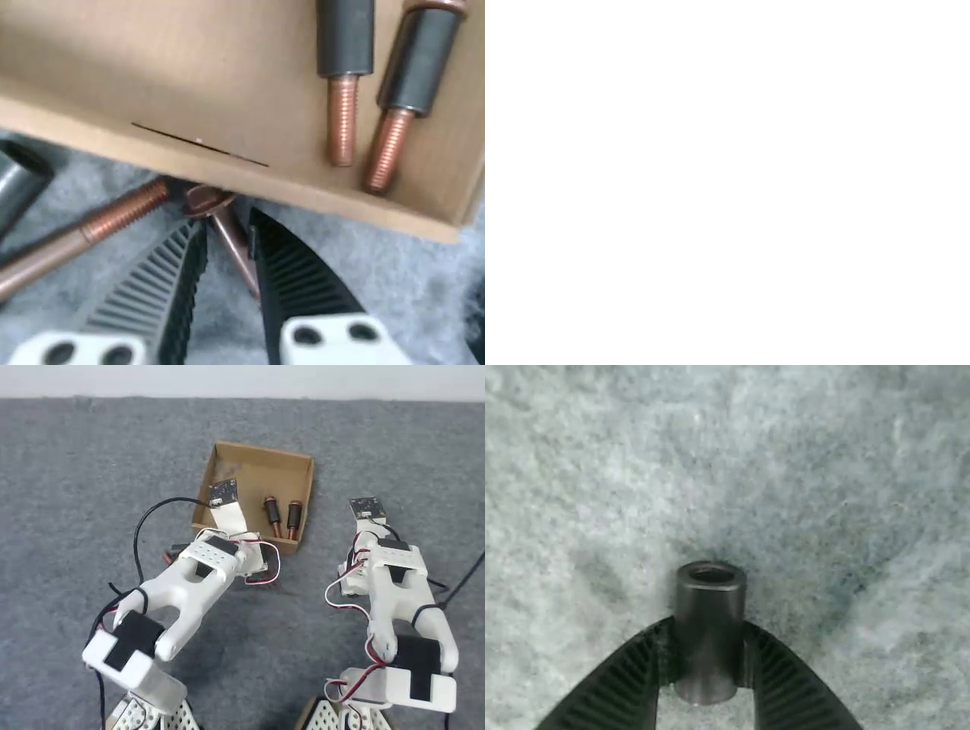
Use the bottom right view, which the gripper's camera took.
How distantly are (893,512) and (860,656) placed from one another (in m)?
0.042

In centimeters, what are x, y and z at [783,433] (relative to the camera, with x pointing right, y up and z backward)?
(1.4, 2.7, -10.5)

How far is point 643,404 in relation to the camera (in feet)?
0.341

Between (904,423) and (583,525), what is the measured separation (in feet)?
0.275

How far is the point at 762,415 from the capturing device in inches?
4.09

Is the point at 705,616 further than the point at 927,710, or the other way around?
the point at 927,710

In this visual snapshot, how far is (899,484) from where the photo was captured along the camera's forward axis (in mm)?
107

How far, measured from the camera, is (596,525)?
0.372 feet

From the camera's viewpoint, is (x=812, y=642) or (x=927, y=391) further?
(x=812, y=642)

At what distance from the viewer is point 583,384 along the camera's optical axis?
4.05 inches

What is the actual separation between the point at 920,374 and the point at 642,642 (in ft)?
0.301

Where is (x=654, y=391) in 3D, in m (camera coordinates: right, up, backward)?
(-0.017, 0.037, -0.103)

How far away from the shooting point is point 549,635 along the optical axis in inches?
4.85

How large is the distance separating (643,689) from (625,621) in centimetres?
3.0

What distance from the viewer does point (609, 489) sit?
111 millimetres

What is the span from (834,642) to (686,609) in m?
0.046

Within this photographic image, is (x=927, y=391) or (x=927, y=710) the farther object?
(x=927, y=710)

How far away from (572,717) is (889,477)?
0.091m

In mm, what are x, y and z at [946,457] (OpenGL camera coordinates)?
(53, 22, -105)

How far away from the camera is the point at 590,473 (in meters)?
0.109

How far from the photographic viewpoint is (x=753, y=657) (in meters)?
0.106
